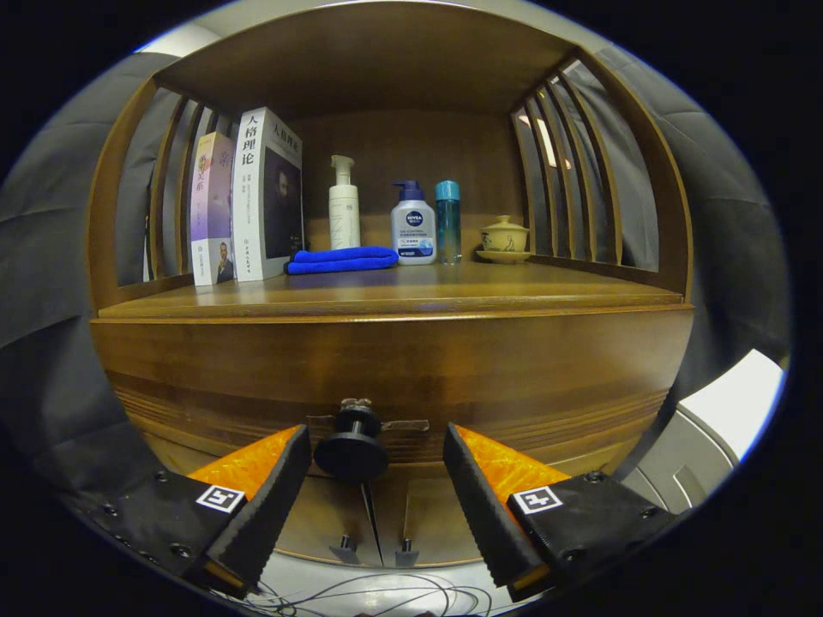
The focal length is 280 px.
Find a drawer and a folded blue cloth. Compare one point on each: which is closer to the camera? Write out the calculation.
Drawer: pixel (515, 377), depth ~ 15.0 cm
Folded blue cloth: pixel (342, 259), depth ~ 32.9 cm
Depths: 15.0 < 32.9
Closer: drawer
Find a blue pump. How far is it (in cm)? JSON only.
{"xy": [413, 224], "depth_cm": 35.7}
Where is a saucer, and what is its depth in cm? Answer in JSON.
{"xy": [504, 257], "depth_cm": 37.9}
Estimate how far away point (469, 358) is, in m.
0.15
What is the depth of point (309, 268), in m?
0.32
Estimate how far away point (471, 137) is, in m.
0.41
